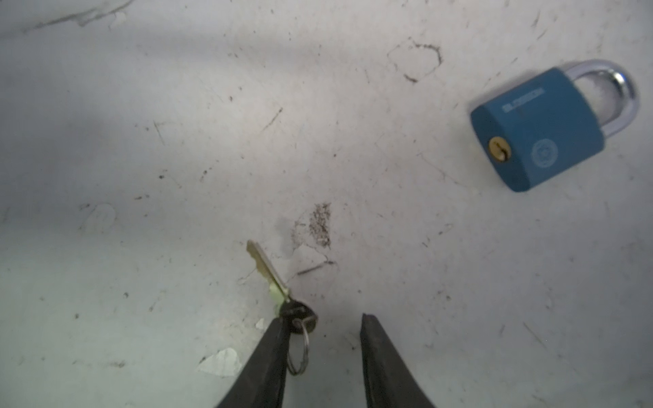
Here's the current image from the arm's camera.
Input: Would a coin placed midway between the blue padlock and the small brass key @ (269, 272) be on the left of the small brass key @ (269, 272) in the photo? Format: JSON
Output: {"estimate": "no"}
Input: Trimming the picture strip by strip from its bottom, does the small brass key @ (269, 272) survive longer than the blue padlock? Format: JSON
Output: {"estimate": "no"}
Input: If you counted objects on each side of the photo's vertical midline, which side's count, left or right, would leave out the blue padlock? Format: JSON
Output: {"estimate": "left"}
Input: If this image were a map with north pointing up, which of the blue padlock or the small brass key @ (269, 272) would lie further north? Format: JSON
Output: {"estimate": "the blue padlock"}
